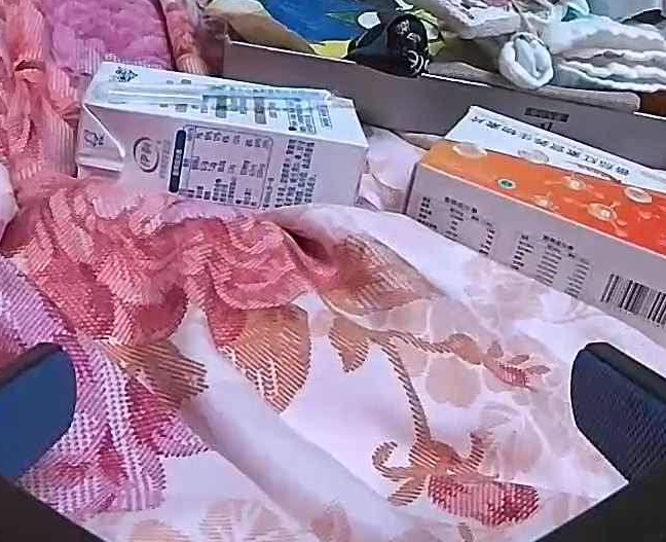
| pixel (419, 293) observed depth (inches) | 9.9 |
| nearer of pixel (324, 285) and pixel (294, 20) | pixel (324, 285) |
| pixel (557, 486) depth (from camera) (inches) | 8.6 |
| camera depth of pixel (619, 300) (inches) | 11.4 |
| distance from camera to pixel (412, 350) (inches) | 9.2 |
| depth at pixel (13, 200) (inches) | 9.4 |
